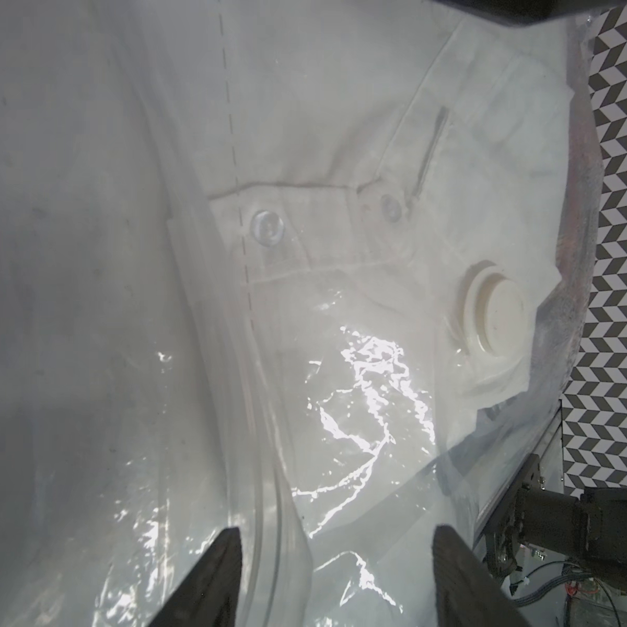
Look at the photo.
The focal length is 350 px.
After going 9 in forward, am I still short of the valve at (494, 313)? Write 1 for yes and 0 for no. Answer: 0
Can you see if the valve at (494, 313) is left of the fingertips? Write 1 for yes and 0 for no. Answer: 0
